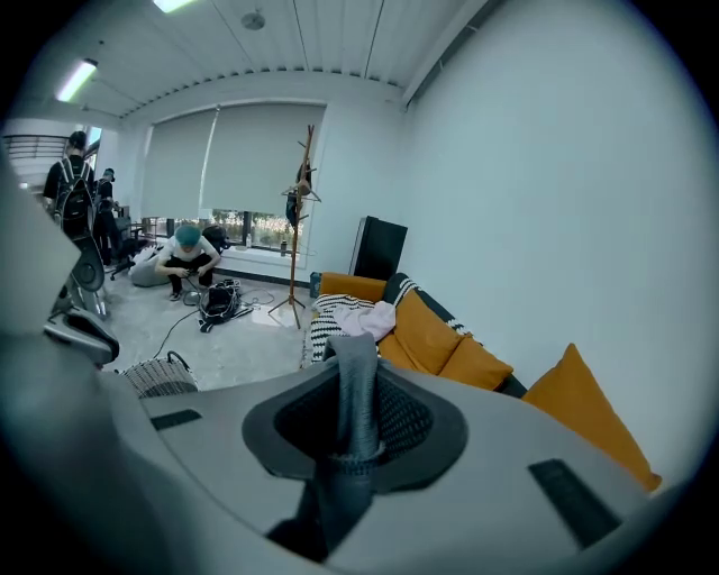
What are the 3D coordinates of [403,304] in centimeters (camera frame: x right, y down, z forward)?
(24.9, 13.1, 92.9)

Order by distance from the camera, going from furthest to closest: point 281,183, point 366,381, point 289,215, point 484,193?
point 281,183
point 289,215
point 484,193
point 366,381

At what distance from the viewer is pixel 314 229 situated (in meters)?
2.06

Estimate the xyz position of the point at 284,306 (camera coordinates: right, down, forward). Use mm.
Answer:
(-814, 269, 1770)

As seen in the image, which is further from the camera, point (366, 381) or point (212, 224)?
point (212, 224)

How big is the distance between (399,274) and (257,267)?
1894 millimetres

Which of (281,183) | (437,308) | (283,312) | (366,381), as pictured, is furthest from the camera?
(281,183)

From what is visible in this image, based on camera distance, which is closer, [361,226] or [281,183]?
[361,226]

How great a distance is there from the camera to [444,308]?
32.94 inches

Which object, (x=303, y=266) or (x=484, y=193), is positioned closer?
(x=484, y=193)

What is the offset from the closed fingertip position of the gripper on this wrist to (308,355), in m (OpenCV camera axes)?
(-0.228, 0.289, 0.629)

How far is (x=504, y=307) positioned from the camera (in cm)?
48.9

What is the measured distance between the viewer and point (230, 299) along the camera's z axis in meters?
1.42

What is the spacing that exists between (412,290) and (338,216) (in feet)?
4.77

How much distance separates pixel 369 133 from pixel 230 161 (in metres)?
1.94

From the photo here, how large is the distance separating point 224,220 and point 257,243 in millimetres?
660

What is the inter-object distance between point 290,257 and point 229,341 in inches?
54.05

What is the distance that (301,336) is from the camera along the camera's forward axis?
54.48 inches

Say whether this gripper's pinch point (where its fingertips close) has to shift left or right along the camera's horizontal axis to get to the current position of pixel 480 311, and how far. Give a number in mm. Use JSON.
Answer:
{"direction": "right", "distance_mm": 496}

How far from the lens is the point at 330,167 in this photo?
6.028 feet

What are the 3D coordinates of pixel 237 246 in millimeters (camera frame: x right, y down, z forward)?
(-1798, -518, 2191)

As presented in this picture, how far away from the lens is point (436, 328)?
25.01 inches

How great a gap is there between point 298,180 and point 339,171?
32.90 inches

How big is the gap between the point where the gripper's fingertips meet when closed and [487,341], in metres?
0.67

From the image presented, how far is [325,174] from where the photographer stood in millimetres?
1859

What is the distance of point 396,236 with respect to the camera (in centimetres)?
151.3

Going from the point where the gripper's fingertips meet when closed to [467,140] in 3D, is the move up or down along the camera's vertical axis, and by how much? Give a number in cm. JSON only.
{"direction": "up", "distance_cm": 86.1}
